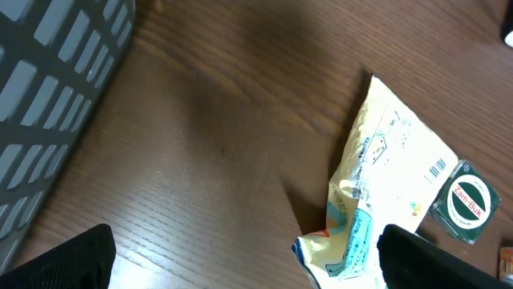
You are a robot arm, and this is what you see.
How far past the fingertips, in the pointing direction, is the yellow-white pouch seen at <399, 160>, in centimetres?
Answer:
roughly 14.5 cm
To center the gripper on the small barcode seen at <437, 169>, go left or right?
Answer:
right
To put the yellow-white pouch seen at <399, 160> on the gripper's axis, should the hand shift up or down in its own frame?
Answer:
down
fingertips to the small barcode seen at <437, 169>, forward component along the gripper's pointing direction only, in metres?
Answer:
roughly 0.155 m
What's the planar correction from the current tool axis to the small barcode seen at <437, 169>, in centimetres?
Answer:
right: 18.7 cm / down: 6.6 cm
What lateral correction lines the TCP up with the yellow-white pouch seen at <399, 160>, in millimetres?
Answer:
right: 141 mm
